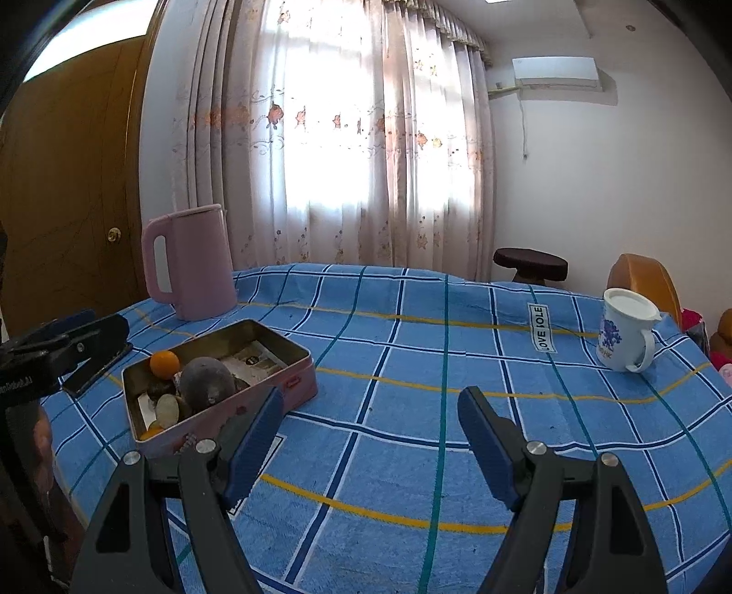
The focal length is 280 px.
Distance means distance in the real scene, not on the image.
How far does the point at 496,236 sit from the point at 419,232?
1065mm

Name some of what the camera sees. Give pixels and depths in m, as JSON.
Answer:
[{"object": "orange", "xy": [165, 363], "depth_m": 0.251}, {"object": "purple fruit", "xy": [206, 379], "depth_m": 0.197}, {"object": "tin", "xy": [293, 379], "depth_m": 0.261}]

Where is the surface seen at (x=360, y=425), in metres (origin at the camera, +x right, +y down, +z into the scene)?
(-0.008, 0.102, 0.245)

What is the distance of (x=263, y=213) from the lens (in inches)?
42.41

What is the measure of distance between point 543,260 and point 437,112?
1.307 m

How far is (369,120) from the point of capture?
1238 mm

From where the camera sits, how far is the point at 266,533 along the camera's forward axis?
5.48 inches

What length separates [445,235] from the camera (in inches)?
79.22

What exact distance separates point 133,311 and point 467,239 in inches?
85.52

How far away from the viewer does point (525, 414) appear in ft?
0.776

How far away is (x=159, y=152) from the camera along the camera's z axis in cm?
71.5

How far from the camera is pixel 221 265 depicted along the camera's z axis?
484 mm

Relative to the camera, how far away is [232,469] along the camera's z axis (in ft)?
0.210

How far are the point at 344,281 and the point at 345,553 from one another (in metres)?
0.433

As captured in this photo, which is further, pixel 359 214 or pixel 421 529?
pixel 359 214

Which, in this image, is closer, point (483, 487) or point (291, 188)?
point (483, 487)

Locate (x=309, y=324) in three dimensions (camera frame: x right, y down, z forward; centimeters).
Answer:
(-9.6, 1.6, 44.5)

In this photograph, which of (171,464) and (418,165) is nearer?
(171,464)
